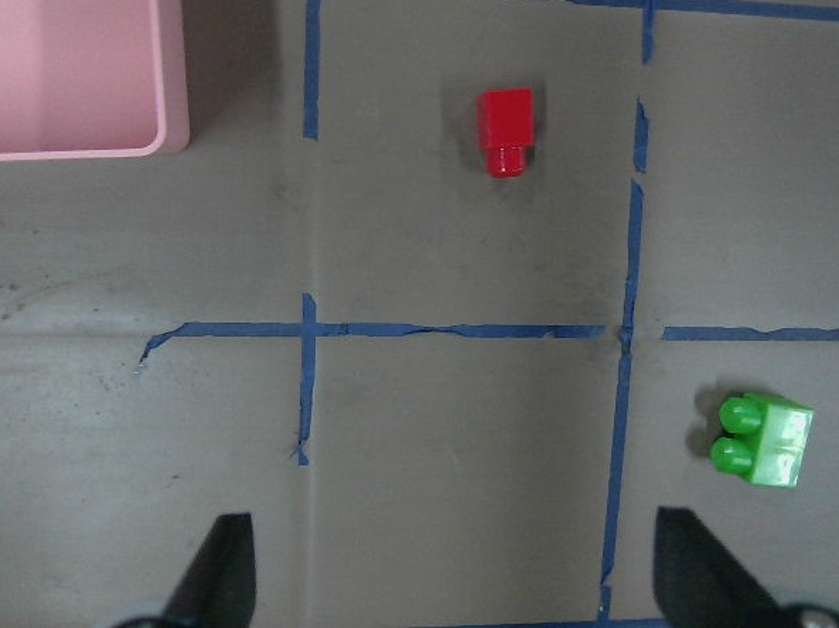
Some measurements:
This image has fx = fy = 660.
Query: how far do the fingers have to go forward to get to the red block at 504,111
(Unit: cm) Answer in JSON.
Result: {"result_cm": 29.2}
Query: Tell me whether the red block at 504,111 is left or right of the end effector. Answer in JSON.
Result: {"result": "right"}
